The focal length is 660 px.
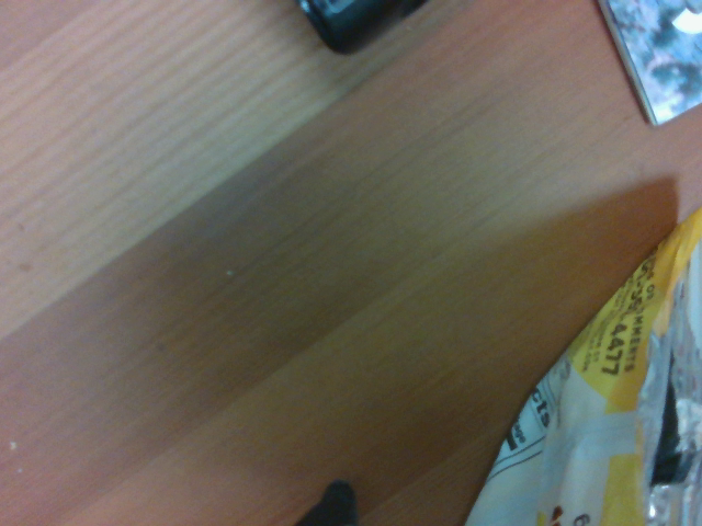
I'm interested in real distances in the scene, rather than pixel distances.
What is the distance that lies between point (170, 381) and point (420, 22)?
10.1 centimetres

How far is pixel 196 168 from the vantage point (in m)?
0.15

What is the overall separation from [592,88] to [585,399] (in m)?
0.07

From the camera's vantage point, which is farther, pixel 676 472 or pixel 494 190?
pixel 494 190

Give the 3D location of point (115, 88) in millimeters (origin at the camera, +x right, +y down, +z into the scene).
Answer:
(-51, -36, 144)

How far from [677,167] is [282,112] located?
9.8cm

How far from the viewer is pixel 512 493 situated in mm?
154

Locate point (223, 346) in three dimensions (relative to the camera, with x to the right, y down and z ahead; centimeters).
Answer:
(-3.0, 2.1, 15.6)

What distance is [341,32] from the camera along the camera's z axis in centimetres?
13.1

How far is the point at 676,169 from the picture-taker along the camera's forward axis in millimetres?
166

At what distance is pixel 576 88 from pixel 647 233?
0.04 m

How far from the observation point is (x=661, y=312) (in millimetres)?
130

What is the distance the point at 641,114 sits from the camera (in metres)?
0.16

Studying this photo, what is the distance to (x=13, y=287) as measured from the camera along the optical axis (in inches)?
5.80

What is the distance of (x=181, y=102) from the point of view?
0.15 metres

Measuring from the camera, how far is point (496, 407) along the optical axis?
170mm

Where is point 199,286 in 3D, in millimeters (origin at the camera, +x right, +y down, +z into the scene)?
(-35, 7, 153)

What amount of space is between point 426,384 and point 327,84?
0.08 metres

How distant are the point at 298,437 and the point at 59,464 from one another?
5.5cm
